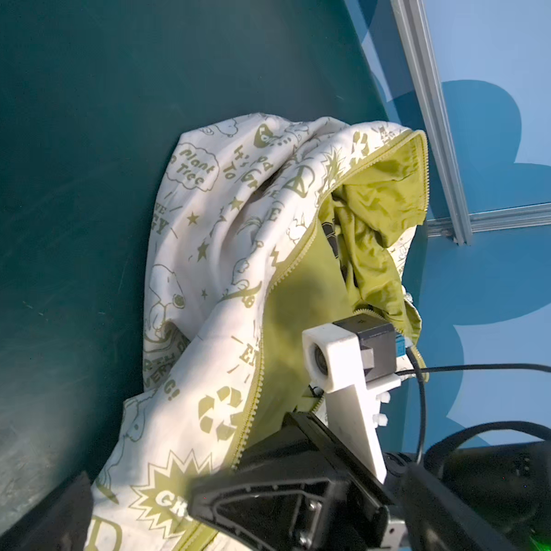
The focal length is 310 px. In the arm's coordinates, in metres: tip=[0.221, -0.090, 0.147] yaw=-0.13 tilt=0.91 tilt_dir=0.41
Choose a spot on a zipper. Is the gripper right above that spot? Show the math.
Zipper: at (404, 136)
Where the gripper would land: (68, 386)
Error right in the image ≈ 0.263 m
Error up in the image ≈ 0.191 m
Image right, in the arm's axes = (cos(yaw), sin(yaw)) = (cos(-0.13), sin(-0.13)) = (0.992, -0.130)
Image up, in the arm's axes = (-sin(yaw), cos(yaw)) = (0.130, 0.992)
Move = error right × image right + error up × image up = 0.263 × (0.992, -0.130) + 0.191 × (0.130, 0.992) = (0.286, 0.155) m
Target = tip + move = (0.221, -0.090) + (0.286, 0.155) = (0.507, 0.065) m
Distance to move = √(0.286² + 0.155²) = 0.325 m
Lined up (within 0.02 m)? 0.325 ≥ 0.02, so no
